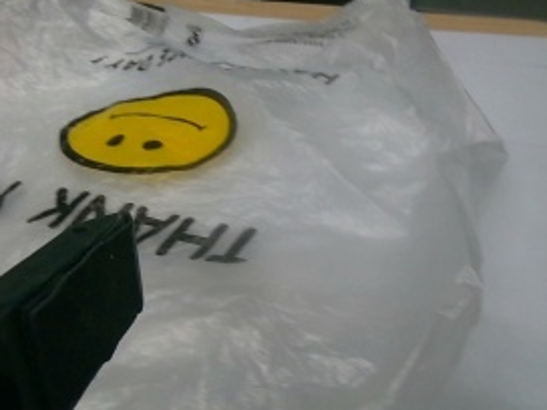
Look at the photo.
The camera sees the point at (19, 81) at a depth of 36.0 centimetres.
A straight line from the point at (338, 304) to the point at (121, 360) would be 8.6 centimetres long.
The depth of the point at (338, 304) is 17.5 centimetres.
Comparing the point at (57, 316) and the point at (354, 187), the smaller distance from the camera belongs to the point at (57, 316).
